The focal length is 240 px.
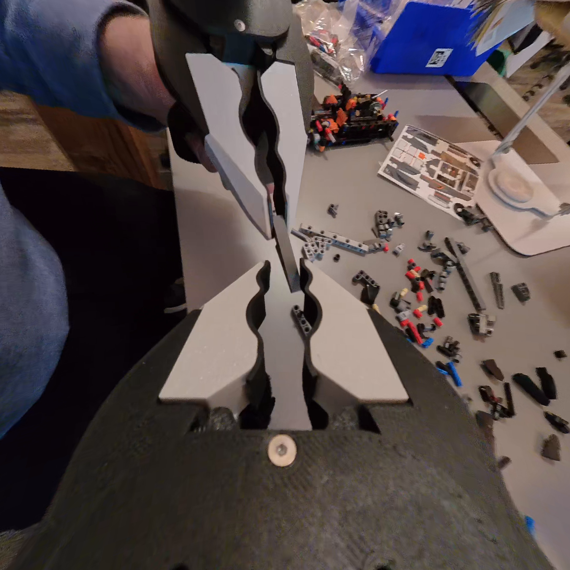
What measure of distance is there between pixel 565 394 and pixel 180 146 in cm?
44.3

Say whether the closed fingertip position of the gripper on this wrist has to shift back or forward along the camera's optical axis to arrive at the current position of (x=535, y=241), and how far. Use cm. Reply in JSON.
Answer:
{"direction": "forward", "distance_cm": 19.6}

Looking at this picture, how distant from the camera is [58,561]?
3.7 cm

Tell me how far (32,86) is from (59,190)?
178mm

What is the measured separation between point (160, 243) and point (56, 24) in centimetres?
25.9

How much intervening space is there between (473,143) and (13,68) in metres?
0.613

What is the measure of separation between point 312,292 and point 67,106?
29.3 centimetres

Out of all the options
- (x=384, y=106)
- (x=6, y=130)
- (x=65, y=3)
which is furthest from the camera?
(x=6, y=130)

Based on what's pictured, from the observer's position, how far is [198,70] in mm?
125

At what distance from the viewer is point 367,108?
1.218 feet

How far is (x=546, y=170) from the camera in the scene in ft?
1.437

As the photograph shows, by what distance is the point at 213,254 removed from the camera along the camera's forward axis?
258mm

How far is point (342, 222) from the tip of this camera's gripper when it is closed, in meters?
0.184

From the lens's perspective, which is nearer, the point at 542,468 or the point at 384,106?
the point at 542,468

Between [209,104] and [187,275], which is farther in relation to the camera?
[187,275]

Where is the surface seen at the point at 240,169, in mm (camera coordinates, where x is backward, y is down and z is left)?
(-133, -65, 25)

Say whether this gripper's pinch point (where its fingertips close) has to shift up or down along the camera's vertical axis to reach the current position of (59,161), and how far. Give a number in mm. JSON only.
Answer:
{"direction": "up", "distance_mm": 576}

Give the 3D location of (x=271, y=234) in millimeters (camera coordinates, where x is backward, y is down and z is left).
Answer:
(-150, -32, 8)

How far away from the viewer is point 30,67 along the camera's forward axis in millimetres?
194

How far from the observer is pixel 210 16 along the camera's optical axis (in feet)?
0.407

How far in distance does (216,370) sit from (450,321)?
0.958 feet

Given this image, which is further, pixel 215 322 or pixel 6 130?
pixel 6 130

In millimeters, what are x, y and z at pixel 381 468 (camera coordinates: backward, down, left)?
(-47, 36, -19)

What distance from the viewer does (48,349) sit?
21.7 centimetres

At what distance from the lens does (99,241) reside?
33.6cm

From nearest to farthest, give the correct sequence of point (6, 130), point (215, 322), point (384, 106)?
point (215, 322) < point (384, 106) < point (6, 130)

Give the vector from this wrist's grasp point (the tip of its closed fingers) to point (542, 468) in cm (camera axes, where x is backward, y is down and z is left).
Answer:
(-7.2, 18.6, -24.1)
